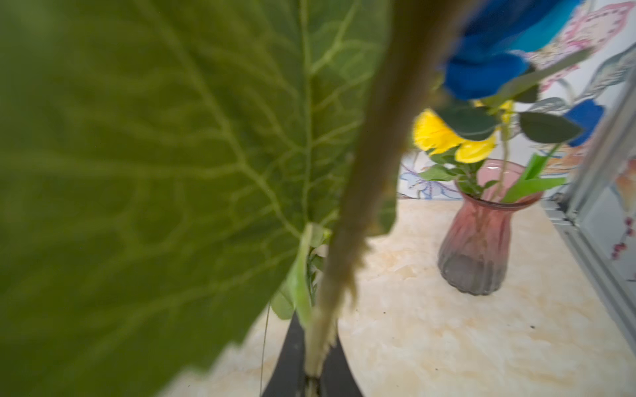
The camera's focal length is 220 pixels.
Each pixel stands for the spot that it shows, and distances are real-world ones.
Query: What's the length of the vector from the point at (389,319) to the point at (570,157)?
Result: My estimate is 49.8 cm.
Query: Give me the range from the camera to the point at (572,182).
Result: Approximately 48.7 cm.
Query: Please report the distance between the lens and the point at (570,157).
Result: The depth is 46.7 cm.
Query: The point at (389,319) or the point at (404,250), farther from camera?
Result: The farther one is the point at (404,250).
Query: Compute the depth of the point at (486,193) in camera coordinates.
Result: 29.4 cm or so.
